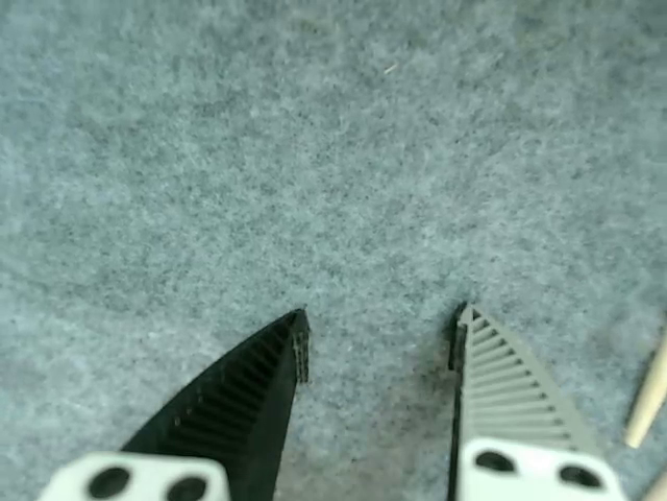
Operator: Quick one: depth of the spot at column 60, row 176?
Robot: 5.3 inches
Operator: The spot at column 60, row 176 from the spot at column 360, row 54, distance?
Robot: 3.6 inches
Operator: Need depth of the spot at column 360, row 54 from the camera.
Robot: 4.7 inches
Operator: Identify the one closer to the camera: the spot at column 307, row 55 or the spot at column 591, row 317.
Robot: The spot at column 307, row 55
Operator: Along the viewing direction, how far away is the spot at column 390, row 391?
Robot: 5.6 inches
